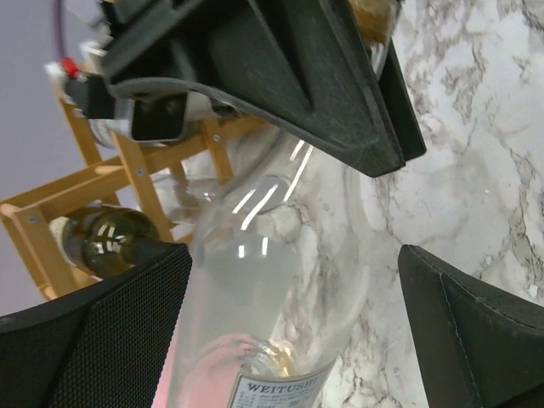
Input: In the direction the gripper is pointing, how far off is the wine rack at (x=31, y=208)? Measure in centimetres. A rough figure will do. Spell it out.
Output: thirteen centimetres
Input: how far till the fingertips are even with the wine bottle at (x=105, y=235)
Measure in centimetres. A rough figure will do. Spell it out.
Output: twelve centimetres
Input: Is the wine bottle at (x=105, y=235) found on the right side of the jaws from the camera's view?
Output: no
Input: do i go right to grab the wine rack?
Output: no
